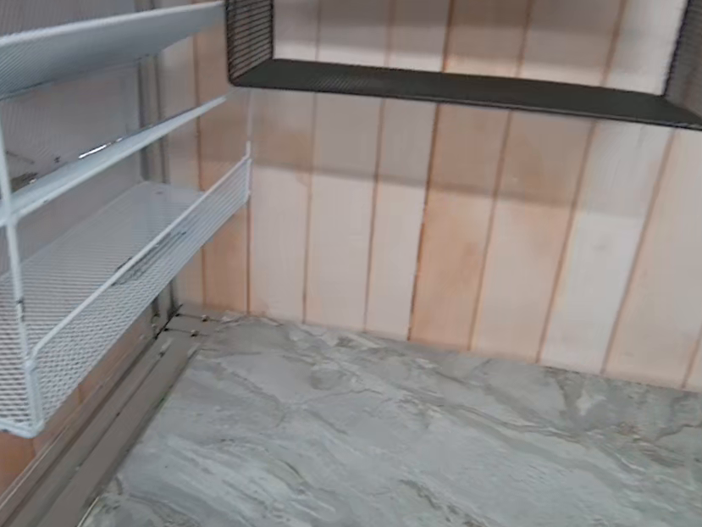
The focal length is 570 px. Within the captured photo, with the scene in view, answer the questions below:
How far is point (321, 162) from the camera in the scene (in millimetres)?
552

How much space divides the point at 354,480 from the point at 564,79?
353 mm

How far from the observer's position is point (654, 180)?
1.672 feet

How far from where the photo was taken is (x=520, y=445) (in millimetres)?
477

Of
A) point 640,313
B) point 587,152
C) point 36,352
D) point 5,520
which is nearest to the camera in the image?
point 36,352

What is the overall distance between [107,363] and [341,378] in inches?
8.56

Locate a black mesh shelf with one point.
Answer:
[478, 90]

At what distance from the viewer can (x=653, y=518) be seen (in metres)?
0.428

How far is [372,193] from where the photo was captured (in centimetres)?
55.6

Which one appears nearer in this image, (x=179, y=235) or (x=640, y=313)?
(x=179, y=235)

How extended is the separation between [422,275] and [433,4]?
23.7 cm

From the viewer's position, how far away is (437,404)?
0.512 meters

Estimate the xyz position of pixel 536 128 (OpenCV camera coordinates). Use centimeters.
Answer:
(16.0, -11.1, 51.0)

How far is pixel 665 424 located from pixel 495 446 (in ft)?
0.505

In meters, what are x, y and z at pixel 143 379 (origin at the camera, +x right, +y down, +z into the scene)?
(-0.192, 0.099, 0.511)

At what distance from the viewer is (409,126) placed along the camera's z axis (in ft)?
1.727

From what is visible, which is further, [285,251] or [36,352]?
[285,251]

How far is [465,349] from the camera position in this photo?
59.7cm
